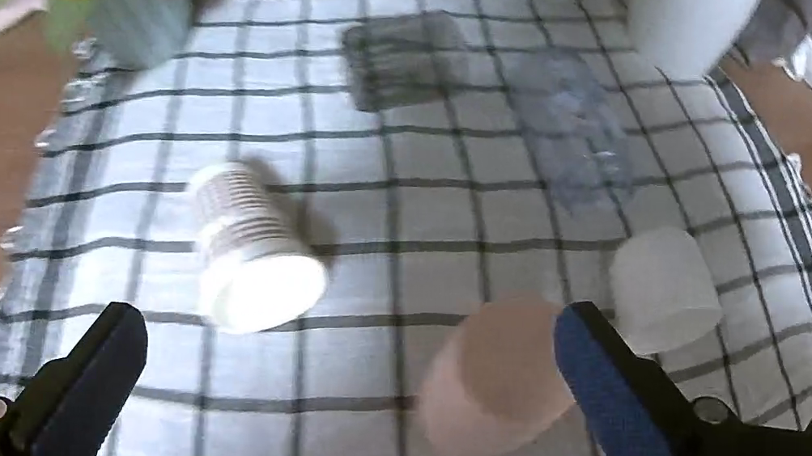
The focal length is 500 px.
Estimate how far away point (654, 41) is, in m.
0.416
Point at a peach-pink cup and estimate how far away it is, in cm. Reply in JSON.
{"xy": [490, 381], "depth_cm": 17.4}
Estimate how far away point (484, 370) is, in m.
0.177
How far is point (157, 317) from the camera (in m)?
0.300
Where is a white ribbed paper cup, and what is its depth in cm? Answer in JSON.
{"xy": [251, 251], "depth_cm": 25.6}
